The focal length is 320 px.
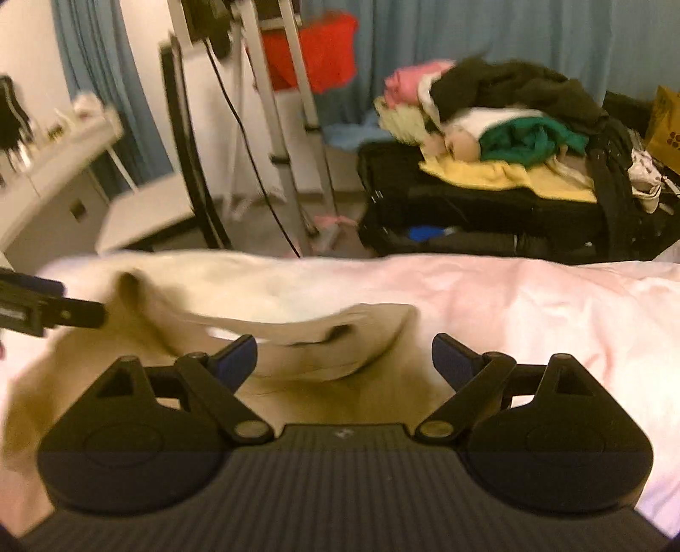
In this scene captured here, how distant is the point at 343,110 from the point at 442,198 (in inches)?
22.99

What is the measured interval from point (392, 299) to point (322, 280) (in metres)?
0.07

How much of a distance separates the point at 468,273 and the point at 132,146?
1.73 meters

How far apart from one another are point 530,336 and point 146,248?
1.03 m

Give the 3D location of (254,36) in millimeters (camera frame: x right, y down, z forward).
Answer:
(-189, -478, 510)

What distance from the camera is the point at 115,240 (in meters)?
0.82

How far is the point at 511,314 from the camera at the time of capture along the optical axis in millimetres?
220

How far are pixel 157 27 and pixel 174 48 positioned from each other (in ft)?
2.58

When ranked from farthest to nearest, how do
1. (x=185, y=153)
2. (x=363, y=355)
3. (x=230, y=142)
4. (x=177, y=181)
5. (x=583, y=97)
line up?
(x=230, y=142) > (x=177, y=181) > (x=185, y=153) > (x=583, y=97) > (x=363, y=355)

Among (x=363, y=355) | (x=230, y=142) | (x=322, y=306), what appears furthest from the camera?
(x=230, y=142)

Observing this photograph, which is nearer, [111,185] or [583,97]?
[583,97]

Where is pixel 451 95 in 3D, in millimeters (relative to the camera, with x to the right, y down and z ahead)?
(255, -412, 652)

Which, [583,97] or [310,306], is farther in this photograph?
[583,97]

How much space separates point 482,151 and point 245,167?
1092mm

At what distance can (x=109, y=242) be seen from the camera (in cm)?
82.2

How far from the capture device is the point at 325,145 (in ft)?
3.10

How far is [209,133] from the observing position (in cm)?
133.5

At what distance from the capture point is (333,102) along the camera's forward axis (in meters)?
1.00

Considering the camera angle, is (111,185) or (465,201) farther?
(111,185)

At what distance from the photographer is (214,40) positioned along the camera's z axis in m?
0.98

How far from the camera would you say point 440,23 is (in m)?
0.80

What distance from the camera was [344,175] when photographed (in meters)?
1.06

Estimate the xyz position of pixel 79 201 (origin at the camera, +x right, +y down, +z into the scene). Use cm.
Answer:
(-149.9, -36.4, 128.0)
